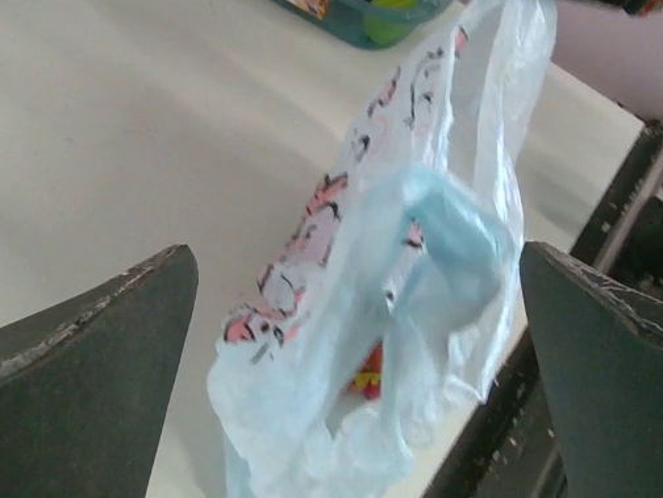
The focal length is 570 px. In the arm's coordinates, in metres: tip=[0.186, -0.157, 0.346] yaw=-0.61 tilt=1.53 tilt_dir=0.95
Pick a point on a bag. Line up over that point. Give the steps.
Bag: pixel (433, 136)
Spot straight below the gripper: (254, 487)
Error right in the image ≈ 0.058 m
Error up in the image ≈ 0.123 m
Image right, in the arm's axes = (cos(yaw), sin(yaw)) = (cos(-0.61), sin(-0.61)) = (0.820, -0.573)
Image up, in the arm's axes = (-sin(yaw), cos(yaw)) = (0.573, 0.820)
Move = error right * image right + error up * image up = 0.058 * (0.820, -0.573) + 0.123 * (0.573, 0.820) = (0.118, 0.068) m
Goal = tip + move = (0.186, -0.157) + (0.118, 0.068) = (0.304, -0.089) m
Length of the move = sqrt(0.118^2 + 0.068^2) = 0.136 m
Lined up before the move (within 0.02 m)? 0.136 >= 0.02, so no
